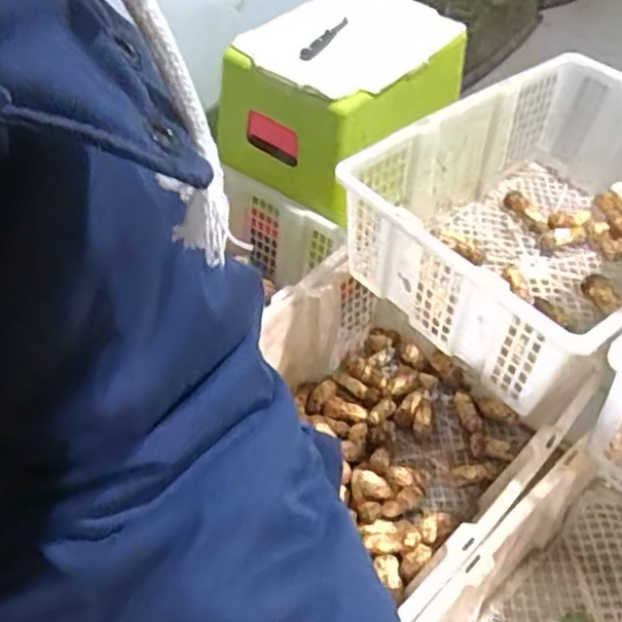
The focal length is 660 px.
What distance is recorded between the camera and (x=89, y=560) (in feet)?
0.879

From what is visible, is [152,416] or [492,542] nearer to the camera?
[152,416]

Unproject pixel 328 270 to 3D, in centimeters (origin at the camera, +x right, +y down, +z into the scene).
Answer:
(2.3, -5.2, 89.1)

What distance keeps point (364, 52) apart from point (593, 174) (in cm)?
40.7

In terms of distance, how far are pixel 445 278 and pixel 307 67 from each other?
482 mm

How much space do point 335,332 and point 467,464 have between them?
0.260 metres

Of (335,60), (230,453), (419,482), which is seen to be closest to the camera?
(230,453)

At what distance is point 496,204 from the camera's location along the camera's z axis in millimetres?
1006

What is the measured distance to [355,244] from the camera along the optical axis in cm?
84.4

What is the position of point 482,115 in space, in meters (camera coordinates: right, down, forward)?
(0.232, -0.263, 0.914)

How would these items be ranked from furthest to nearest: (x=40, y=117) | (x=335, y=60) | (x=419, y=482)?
(x=335, y=60) > (x=419, y=482) > (x=40, y=117)

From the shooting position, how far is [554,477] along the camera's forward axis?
70.3 cm

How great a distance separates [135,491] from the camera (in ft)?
0.881

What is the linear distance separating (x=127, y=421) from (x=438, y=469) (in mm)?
688

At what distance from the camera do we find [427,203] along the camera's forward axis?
92.0 cm

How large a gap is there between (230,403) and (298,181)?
738 millimetres

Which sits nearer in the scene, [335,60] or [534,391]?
[534,391]

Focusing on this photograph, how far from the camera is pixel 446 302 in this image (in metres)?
0.747

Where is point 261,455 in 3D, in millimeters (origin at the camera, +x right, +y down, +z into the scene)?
(-22, 64, 284)

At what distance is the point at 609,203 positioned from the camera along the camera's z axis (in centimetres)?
97.9

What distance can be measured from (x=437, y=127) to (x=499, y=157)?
7.24 inches

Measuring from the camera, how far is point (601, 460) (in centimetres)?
69.1

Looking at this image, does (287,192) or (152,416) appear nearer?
(152,416)
